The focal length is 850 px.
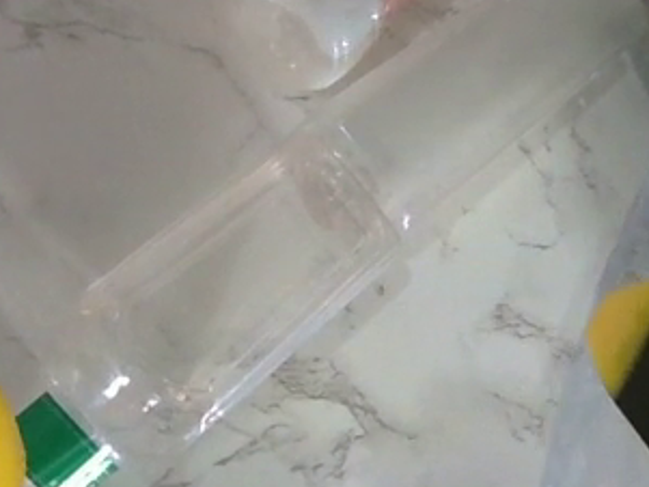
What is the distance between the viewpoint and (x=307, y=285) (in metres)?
0.330

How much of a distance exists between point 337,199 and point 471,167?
0.190 feet

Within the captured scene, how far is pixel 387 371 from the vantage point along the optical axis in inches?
13.65

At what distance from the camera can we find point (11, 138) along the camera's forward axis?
1.028ft

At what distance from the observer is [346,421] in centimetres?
33.7

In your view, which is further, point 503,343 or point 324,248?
point 503,343

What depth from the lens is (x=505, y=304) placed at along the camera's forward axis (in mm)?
372

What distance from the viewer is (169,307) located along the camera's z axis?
0.318 meters

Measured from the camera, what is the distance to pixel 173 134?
1.097 ft

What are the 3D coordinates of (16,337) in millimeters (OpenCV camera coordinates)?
(-103, 31, 302)

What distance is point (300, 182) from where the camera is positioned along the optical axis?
0.320 metres

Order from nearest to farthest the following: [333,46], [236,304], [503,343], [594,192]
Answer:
[333,46] → [236,304] → [503,343] → [594,192]

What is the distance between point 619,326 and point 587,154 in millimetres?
209

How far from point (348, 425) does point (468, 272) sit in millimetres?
85

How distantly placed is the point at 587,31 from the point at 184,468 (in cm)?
24.0

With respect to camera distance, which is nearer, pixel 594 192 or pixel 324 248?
pixel 324 248

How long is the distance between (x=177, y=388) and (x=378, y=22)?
154mm

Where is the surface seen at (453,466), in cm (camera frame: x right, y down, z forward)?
(5.4, 9.1, 34.9)

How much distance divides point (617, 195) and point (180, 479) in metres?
0.243

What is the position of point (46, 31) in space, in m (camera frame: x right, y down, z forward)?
(-0.103, -0.080, 0.325)

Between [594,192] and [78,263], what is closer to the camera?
[78,263]

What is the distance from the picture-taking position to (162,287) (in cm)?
31.9

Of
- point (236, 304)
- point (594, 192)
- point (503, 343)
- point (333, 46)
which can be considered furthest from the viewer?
point (594, 192)
